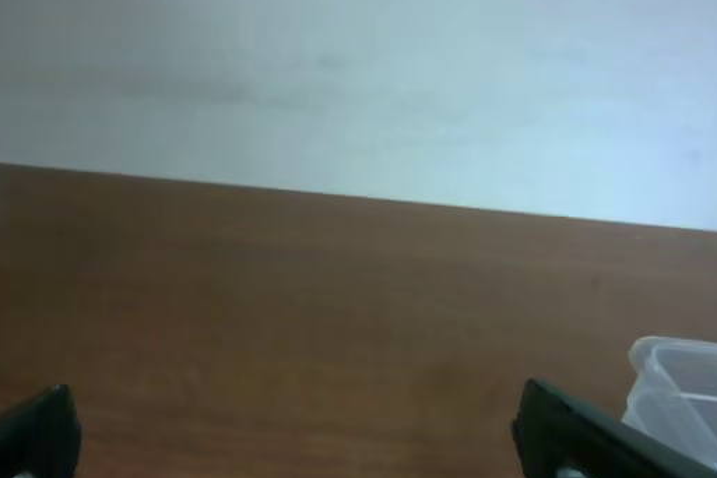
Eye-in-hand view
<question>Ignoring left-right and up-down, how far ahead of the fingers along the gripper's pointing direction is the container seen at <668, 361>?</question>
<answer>11.5 centimetres</answer>
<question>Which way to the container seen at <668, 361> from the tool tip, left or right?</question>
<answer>Right</answer>
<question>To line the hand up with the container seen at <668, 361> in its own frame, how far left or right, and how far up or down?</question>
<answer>19.2 centimetres to the right, 8.6 centimetres down</answer>
